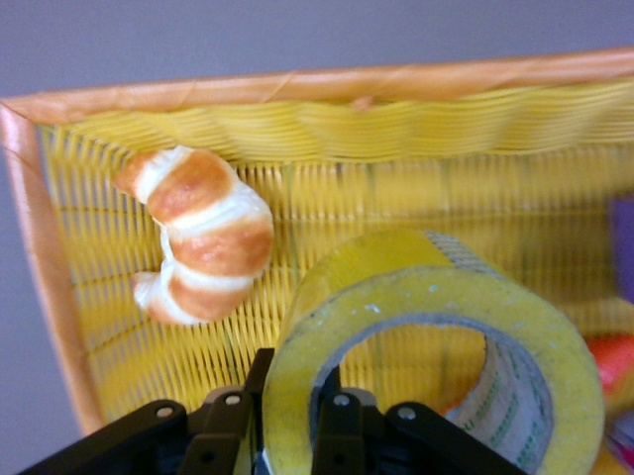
(1) How far off is the tape @ (435, 356) from pixel (16, 408)? Answer in a sentence.
Solution: They're about 12.3 in apart.
(2) Find the distance between the croissant @ (198, 234) and pixel (354, 139). Answer in a sentence.
Solution: They're about 3.5 in apart.
(3) How much distance separates the camera from the tape @ (435, 356)? Answer in a sentence.
Solution: I'd estimate 9.6 in.
(4) Depth estimate for the croissant @ (198, 234), please. Tell me briefly.
Solution: 7.3 in or so.
(5) What is the distance between the camera and pixel (193, 174)? Tell me briefly.
Solution: Looks like 7.3 in.
(6) Can you tell how far pixel (475, 244) is from the camera? Tell me briefly.
Solution: Maybe 8.8 in.
